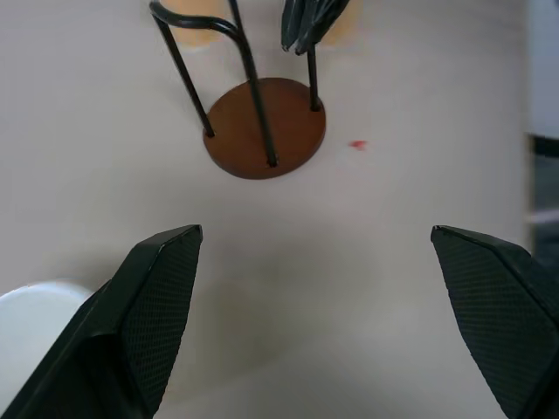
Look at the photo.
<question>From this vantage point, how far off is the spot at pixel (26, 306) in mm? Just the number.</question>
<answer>162</answer>
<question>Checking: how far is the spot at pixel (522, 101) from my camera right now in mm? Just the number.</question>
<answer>297</answer>
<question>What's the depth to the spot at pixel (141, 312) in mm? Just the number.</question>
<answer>65</answer>
